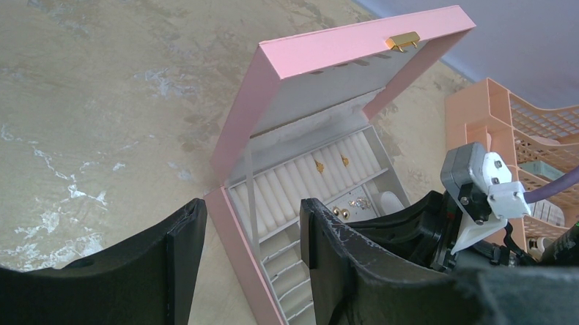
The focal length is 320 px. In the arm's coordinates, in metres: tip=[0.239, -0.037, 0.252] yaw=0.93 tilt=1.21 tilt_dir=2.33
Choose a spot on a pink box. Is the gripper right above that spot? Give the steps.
Pink box: at (276, 130)
Where the gripper would land: (176, 239)
Error right in the picture ~ 0.064 m
Error up in the picture ~ 0.094 m
Picture right, in the arm's axes = (cos(yaw), sin(yaw)) = (cos(0.93), sin(0.93)) = (0.598, 0.802)
Picture up, in the arm's axes = (-sin(yaw), cos(yaw)) = (-0.802, 0.598)
Move = error right * picture right + error up * picture up = 0.064 * (0.598, 0.802) + 0.094 * (-0.802, 0.598) = (-0.037, 0.108) m
Target = tip + move = (0.239, -0.037) + (-0.037, 0.108) = (0.202, 0.071) m
Distance to move = sqrt((-0.037)**2 + 0.108**2) = 0.114 m
Lined up (within 0.02 m)? 0.114 >= 0.02, so no
